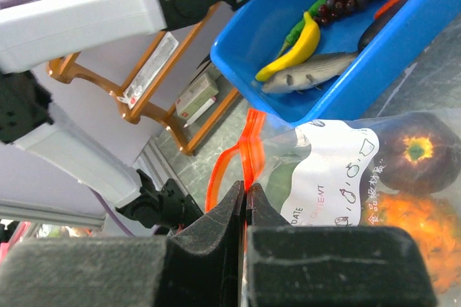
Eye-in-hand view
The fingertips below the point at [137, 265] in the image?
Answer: No.
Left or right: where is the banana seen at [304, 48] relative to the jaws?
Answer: Right.
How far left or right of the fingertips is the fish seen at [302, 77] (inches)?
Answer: Right by 3.1 inches.
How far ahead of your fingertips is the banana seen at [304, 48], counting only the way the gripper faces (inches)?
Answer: 15.8 inches.
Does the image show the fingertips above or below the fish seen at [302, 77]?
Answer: Below.
